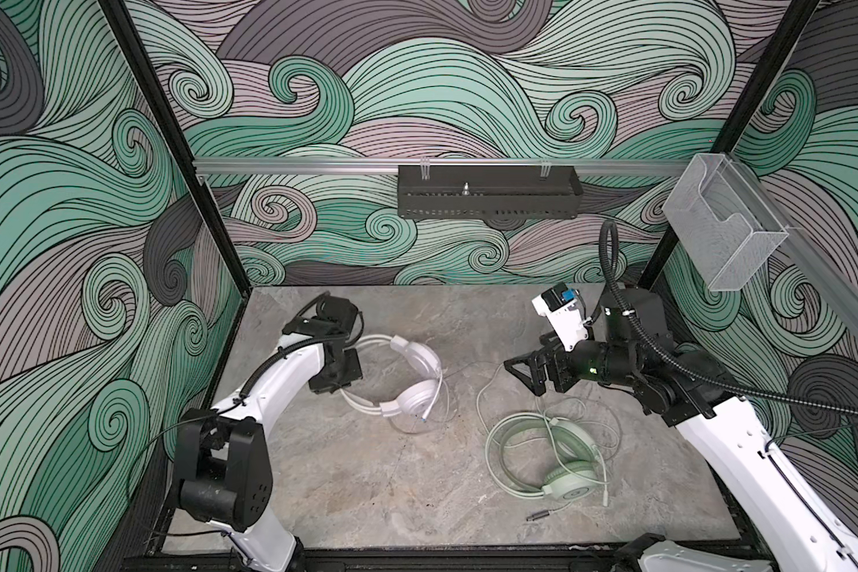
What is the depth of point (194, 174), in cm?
97.7
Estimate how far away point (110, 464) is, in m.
0.753
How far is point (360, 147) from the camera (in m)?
0.972
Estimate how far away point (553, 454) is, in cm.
89.7
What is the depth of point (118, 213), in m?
0.777
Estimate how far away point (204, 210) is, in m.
1.061
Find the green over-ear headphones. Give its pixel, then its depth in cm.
(573, 478), 77.8 cm
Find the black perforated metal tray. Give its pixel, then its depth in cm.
(462, 192), 93.0 cm
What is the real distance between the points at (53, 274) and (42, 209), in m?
0.096
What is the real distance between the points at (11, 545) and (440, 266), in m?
1.011
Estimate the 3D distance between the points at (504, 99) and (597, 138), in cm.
24.1
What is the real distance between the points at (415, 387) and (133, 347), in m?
0.554
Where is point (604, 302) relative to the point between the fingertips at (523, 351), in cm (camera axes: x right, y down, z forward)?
6.1, -7.3, -17.1
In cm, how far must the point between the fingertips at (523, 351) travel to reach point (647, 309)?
23.5
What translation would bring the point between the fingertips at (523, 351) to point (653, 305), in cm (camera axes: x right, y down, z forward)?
10.4, -6.8, -20.3
